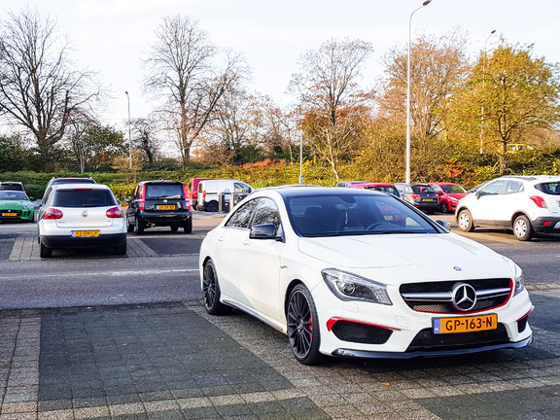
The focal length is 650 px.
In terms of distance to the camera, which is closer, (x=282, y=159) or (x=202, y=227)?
(x=202, y=227)

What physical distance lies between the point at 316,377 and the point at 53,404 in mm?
1880

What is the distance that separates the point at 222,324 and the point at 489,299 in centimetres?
310

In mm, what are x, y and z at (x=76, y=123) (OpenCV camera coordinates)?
(-17186, -7261, 54948)

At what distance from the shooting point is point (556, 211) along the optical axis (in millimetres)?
16832

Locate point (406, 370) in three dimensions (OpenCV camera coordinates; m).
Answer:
(1.00, 1.27, 5.12)

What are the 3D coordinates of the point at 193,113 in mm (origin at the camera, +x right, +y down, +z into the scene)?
(-7760, -8726, 58672)

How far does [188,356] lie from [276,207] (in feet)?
5.62

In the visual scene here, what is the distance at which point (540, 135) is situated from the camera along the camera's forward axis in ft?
165

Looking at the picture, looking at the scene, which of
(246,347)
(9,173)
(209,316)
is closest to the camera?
(246,347)

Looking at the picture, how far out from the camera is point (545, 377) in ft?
16.0

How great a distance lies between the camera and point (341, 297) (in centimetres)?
489

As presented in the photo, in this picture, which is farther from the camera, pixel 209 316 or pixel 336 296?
pixel 209 316

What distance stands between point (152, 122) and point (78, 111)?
7.41 metres

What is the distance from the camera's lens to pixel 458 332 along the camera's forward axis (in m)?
4.78

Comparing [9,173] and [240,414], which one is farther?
[9,173]

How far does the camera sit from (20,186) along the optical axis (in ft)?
118

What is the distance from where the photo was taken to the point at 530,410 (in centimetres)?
415

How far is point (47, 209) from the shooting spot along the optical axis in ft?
45.3

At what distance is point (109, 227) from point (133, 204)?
21.1ft

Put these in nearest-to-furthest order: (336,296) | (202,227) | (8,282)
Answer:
(336,296), (8,282), (202,227)

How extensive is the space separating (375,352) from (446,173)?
38.5 meters

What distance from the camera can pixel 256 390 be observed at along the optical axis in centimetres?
461
